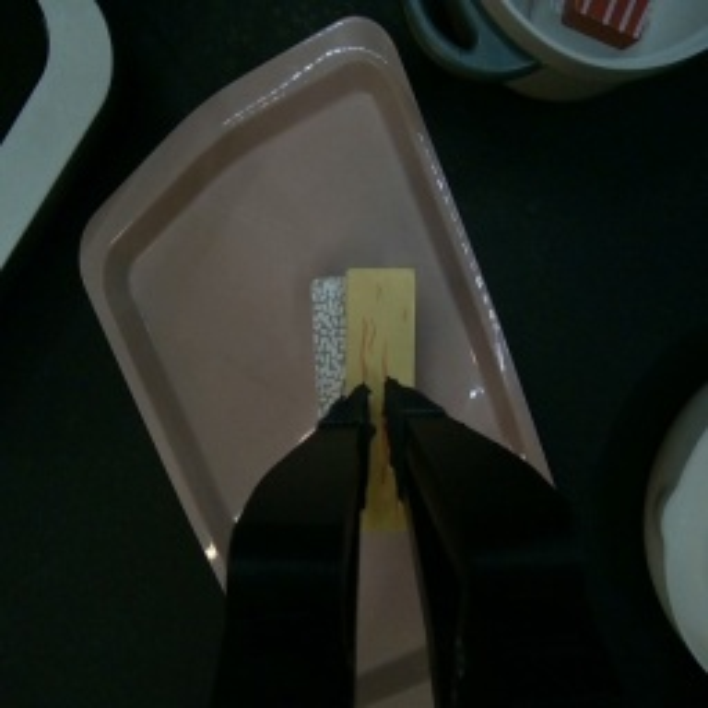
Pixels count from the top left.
Taking depth into account, what's the distance between the flat yellow rectangular block at (380, 327) and the spot at (333, 338)?
About 26 mm.
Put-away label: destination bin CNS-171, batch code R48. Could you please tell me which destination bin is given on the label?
CNS-171
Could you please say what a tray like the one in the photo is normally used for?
Carrying or serving items
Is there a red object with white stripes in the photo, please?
Yes, there is.
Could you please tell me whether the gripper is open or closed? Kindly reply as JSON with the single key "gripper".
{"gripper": "closed"}
